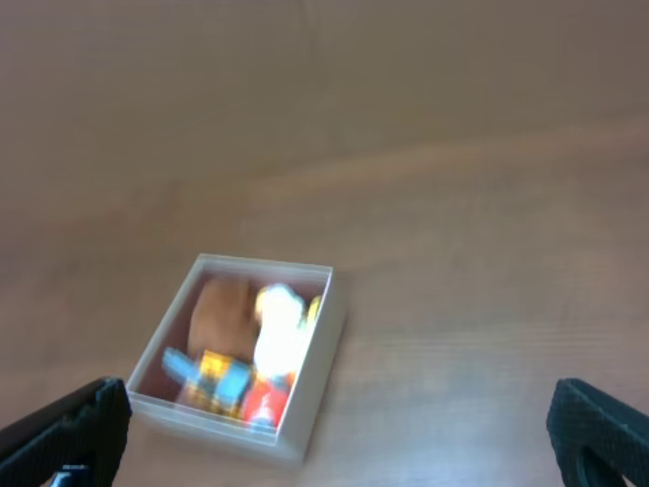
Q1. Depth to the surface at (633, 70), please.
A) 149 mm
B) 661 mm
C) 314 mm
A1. B) 661 mm

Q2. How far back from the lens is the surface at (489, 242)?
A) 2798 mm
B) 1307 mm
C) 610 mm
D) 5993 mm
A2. C) 610 mm

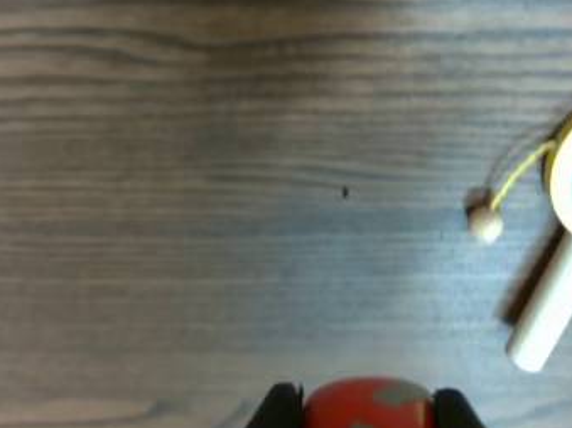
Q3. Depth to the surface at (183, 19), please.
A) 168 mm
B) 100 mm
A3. A) 168 mm

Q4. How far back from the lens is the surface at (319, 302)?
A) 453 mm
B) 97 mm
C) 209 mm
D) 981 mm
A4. C) 209 mm

